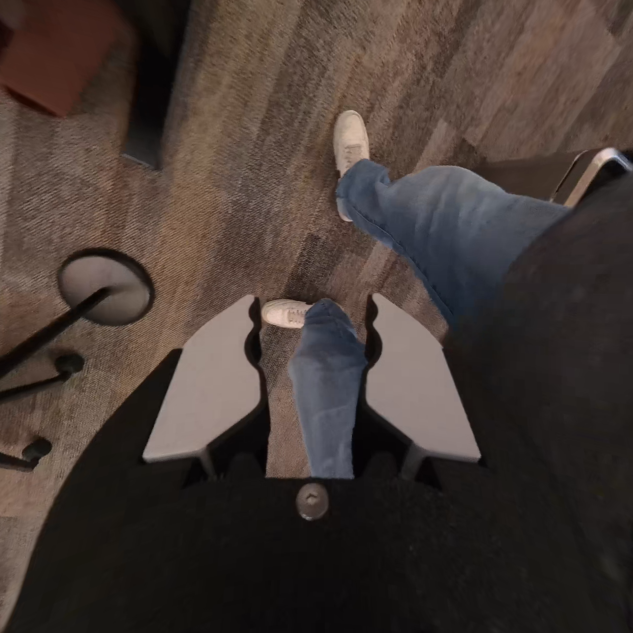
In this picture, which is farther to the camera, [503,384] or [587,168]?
[587,168]

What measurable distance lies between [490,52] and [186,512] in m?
1.28

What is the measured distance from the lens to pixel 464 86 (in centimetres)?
84.1

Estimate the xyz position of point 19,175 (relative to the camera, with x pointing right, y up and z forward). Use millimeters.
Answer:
(-749, 356, 670)

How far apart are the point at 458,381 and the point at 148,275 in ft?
3.15

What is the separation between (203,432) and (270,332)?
968 mm

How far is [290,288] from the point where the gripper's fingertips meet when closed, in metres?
0.84

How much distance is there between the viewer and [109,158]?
699 millimetres

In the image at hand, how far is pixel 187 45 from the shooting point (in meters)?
0.65

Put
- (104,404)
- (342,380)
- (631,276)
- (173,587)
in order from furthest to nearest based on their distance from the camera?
(104,404) → (342,380) → (631,276) → (173,587)

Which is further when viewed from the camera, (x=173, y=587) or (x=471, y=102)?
(x=471, y=102)

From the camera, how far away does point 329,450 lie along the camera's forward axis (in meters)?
0.38

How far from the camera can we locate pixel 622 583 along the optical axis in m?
0.10

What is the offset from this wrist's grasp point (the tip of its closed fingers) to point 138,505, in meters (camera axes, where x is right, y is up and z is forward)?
(-0.033, -0.046, -0.092)

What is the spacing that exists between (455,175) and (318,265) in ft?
1.87

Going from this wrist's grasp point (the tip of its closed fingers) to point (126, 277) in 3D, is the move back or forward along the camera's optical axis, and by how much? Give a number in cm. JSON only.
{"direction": "forward", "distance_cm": 65.4}

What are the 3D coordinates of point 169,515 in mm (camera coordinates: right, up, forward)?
(-26, -35, 47)

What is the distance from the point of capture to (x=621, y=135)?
41.47 inches

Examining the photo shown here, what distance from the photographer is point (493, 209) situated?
1.148 ft

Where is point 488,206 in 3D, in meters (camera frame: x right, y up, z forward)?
(0.232, 0.149, 0.359)

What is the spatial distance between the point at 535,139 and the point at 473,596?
1396 mm

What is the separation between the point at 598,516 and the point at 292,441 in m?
1.30

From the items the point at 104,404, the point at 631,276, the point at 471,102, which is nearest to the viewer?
the point at 631,276

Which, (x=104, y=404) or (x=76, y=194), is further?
(x=104, y=404)

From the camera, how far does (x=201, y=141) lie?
28.85 inches

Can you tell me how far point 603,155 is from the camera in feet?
2.06

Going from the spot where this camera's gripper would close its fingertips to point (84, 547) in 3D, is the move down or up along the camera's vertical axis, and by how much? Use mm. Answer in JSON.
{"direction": "down", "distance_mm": 50}
